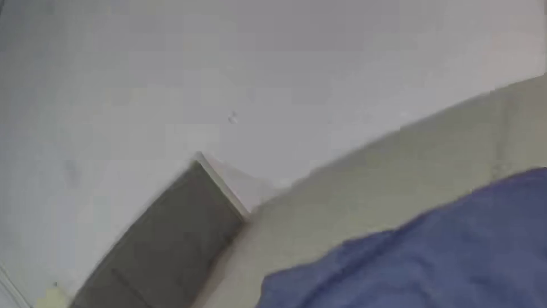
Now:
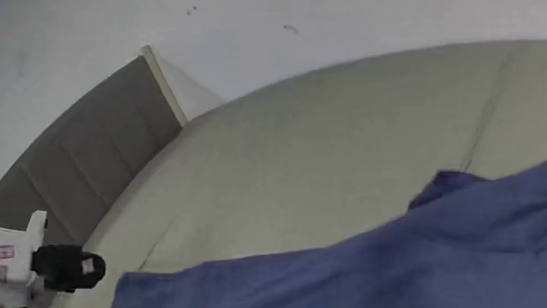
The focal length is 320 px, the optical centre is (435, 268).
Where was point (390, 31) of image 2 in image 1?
[407, 103]
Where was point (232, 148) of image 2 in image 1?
[304, 225]
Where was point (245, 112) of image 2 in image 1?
[303, 195]
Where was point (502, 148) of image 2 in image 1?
[514, 181]
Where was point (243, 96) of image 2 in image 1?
[295, 182]
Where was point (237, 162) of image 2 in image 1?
[313, 235]
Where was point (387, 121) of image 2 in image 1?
[426, 181]
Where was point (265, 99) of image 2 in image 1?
[317, 182]
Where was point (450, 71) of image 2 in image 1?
[464, 128]
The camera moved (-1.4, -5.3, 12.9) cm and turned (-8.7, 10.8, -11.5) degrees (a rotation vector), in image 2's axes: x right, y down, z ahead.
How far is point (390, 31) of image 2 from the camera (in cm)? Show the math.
Match in image 1: (407, 103)
Lens distortion: too large to triangulate
Estimated depth ≈ 78.3 cm
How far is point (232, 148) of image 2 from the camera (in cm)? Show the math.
Match in image 1: (304, 225)
Lens distortion: too large to triangulate
Estimated depth ≈ 56.6 cm
